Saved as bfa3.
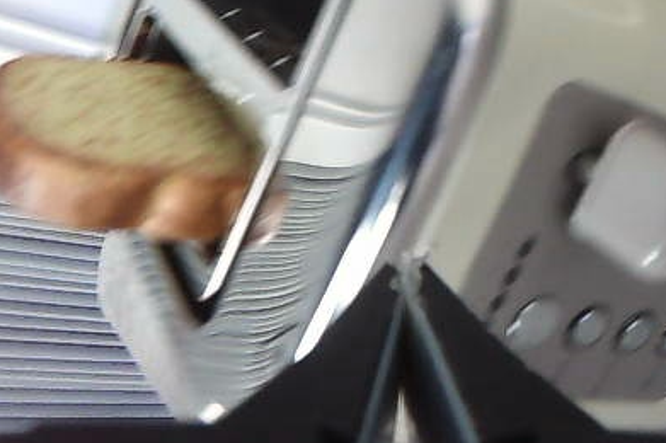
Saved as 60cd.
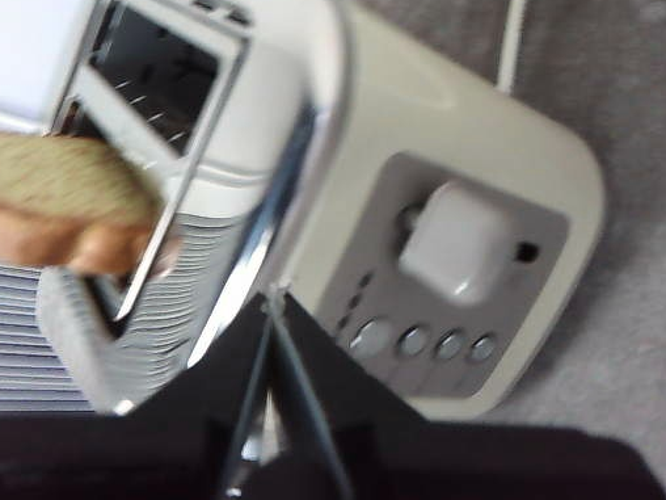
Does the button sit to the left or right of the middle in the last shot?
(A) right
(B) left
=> (A)
